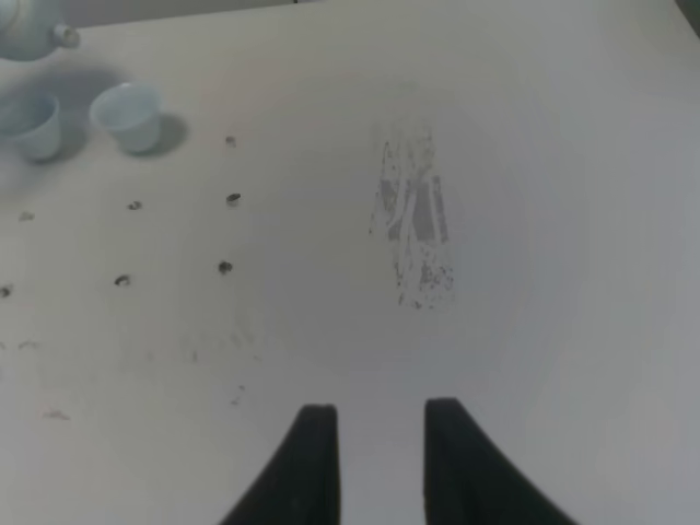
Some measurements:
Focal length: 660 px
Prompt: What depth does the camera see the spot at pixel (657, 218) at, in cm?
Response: Around 47.9 cm.

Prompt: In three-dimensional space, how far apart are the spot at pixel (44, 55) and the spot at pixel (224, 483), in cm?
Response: Around 38.4 cm.

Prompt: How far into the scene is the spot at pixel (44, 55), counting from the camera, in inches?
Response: Around 21.6 in.

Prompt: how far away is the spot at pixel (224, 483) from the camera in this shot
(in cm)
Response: Around 38.0 cm.

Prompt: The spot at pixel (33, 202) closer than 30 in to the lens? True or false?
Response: True.

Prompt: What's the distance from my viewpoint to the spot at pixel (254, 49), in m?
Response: Around 0.649 m.

